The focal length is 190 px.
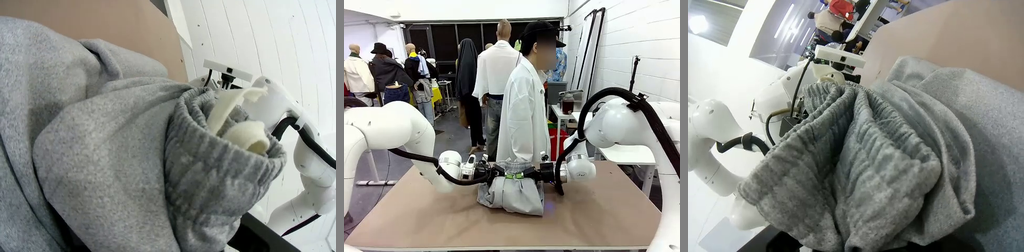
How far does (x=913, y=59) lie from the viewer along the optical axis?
0.254 m

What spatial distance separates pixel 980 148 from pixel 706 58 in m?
4.626

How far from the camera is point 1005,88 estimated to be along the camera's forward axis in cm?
11.5

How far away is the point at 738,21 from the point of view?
2.909 meters

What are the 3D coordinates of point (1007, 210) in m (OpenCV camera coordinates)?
(0.092, 0.049, 0.082)

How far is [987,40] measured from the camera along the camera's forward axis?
14.5cm

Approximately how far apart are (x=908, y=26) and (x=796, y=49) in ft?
16.338

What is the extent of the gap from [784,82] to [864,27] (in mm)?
1424

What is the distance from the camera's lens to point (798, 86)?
10.73 inches

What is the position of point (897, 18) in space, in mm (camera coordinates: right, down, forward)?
(886, -2405, 3499)

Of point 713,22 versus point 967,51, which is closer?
point 967,51

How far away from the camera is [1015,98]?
0.103 meters

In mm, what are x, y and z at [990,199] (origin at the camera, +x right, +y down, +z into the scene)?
(88, 45, 97)

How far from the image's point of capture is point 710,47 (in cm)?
291.8

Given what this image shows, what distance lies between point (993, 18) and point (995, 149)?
146 millimetres

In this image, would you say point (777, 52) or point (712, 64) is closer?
point (712, 64)

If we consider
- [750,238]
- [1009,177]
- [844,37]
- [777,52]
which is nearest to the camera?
[1009,177]

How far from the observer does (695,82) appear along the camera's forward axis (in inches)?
120.11

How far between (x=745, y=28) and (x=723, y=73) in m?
1.053

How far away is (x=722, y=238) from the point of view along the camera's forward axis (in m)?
0.710

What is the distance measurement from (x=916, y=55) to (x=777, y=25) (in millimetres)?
4729

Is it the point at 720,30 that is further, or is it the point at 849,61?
the point at 720,30

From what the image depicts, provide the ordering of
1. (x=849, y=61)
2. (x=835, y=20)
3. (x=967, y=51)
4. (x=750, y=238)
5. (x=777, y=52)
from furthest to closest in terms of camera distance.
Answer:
(x=777, y=52) > (x=835, y=20) > (x=750, y=238) > (x=849, y=61) > (x=967, y=51)
